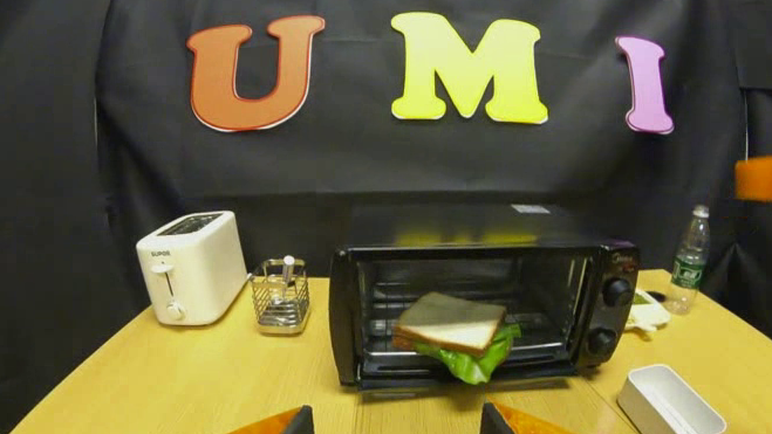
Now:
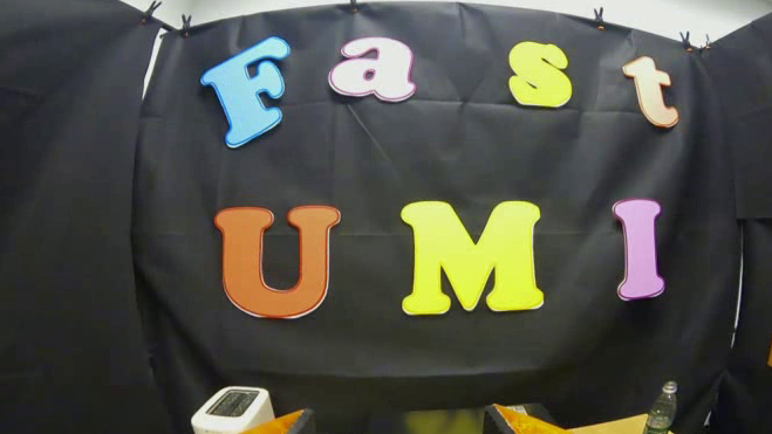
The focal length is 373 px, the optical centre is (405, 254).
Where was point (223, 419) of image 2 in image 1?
[173, 237]
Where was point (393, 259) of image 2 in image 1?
[381, 63]
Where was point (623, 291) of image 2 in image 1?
[632, 121]
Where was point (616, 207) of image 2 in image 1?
[620, 40]
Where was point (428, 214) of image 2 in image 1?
[420, 23]
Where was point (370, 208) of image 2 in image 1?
[358, 19]
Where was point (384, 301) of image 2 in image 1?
[371, 103]
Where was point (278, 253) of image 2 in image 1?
[254, 63]
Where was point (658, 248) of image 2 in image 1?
[665, 89]
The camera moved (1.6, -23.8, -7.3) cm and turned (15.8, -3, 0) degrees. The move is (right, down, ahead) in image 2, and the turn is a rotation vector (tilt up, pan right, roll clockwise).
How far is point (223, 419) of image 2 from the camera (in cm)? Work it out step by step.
In image 1: (173, 237)
Lens distortion: too large to triangulate
Depth by eye ~ 54.6 cm
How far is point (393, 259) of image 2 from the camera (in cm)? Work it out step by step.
In image 1: (381, 63)
Lens distortion: too large to triangulate
Depth by eye ~ 81.4 cm
